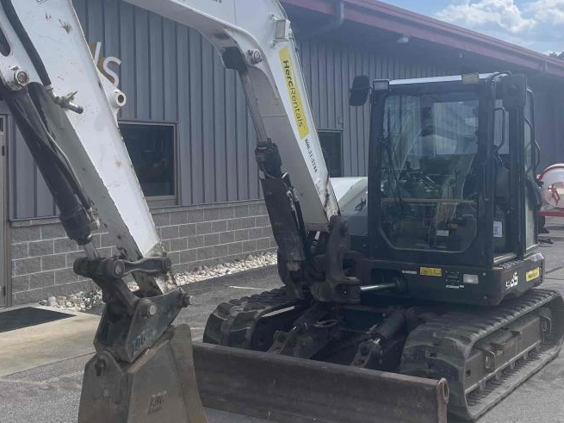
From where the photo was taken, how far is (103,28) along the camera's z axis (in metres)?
10.7

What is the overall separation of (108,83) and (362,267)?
2.69 meters

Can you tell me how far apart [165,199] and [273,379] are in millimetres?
6786

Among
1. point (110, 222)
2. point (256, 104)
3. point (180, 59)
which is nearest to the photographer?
point (110, 222)

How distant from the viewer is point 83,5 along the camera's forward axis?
10.4 metres

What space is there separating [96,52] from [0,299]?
340cm

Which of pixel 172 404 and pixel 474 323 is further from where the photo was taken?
pixel 474 323

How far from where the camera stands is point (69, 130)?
4229mm

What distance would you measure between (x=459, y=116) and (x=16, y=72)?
3610 mm

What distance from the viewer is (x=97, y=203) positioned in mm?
4378

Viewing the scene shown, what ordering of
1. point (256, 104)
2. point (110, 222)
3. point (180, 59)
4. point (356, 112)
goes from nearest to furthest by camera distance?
point (110, 222)
point (256, 104)
point (180, 59)
point (356, 112)

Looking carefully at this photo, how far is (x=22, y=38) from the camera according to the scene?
411 cm

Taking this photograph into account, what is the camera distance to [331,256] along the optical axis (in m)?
6.10

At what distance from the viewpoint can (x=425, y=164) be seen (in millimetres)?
6433

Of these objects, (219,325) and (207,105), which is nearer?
(219,325)

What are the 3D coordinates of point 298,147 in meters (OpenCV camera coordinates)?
(0.12, -0.47, 5.76)

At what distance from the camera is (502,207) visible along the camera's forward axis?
6.42 metres

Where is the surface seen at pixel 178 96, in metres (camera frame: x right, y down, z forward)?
(-1.61, -1.80, 12.16)

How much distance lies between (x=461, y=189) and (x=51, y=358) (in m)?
4.09

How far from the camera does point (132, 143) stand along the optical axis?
1155cm

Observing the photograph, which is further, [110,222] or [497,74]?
[497,74]

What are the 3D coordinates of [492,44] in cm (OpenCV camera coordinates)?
(519, -412, 1932)

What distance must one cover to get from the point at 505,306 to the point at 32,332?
4.94m
